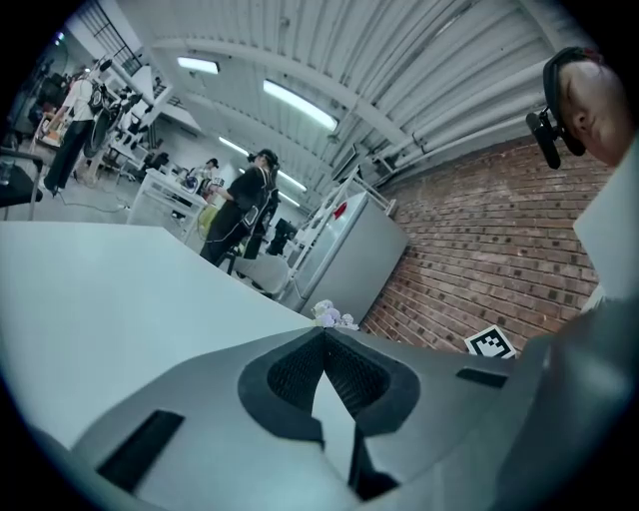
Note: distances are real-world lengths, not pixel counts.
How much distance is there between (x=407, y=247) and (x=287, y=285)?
46.41 inches

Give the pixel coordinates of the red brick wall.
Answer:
(480,260)

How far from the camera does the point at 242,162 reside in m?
4.104

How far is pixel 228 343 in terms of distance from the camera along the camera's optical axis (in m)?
0.240

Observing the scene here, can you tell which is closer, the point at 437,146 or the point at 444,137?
the point at 444,137

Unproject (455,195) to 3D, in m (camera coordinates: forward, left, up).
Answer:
(0.961, -1.089, 0.475)

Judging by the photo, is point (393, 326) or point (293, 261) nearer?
point (393, 326)

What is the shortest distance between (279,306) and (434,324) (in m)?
0.827

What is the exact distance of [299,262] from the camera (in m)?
1.474

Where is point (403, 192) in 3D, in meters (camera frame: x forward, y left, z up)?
(1.723, -1.033, 0.777)

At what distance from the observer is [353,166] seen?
8.051 feet

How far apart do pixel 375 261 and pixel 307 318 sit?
0.717 m

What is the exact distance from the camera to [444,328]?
2.047 ft

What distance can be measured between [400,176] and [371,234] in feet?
5.399

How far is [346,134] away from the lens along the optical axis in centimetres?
213.4

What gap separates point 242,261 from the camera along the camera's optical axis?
3.648 feet

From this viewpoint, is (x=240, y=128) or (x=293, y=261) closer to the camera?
(x=293, y=261)

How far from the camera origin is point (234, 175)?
4187 mm
